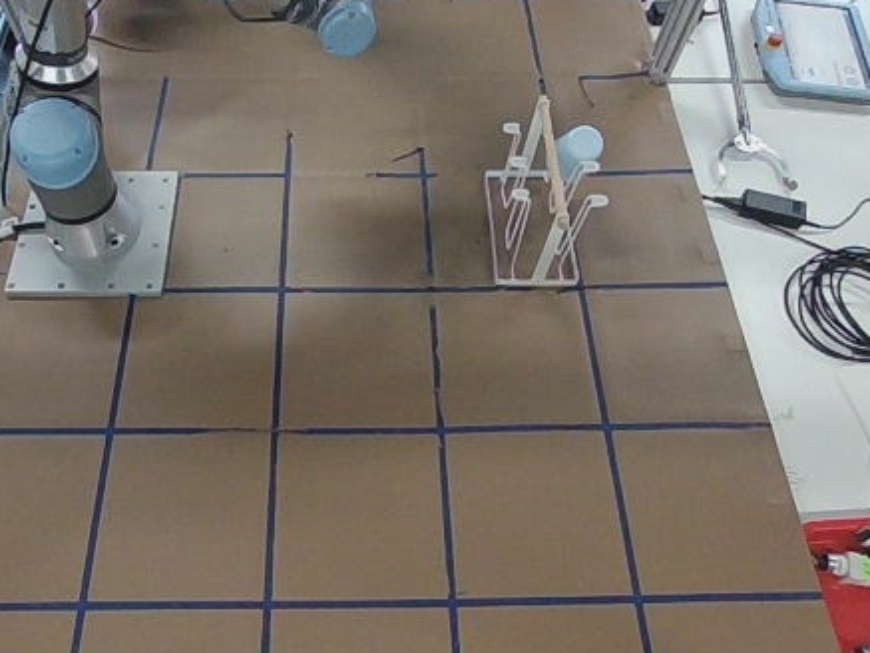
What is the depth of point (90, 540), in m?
0.99
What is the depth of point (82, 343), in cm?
113.7
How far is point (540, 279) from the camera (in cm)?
117.1
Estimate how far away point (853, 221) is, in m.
1.33
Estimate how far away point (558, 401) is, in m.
1.08
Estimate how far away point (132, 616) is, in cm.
93.7
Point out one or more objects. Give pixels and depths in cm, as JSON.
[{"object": "blue teach pendant", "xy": [805, 48], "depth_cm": 151.8}, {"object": "black power adapter", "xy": [767, 204], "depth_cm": 133.0}, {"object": "coiled black cable", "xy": [853, 305], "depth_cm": 122.8}]
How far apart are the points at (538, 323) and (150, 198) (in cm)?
68.1
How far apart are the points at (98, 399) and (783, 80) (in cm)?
142.1
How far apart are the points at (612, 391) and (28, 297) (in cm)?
91.7
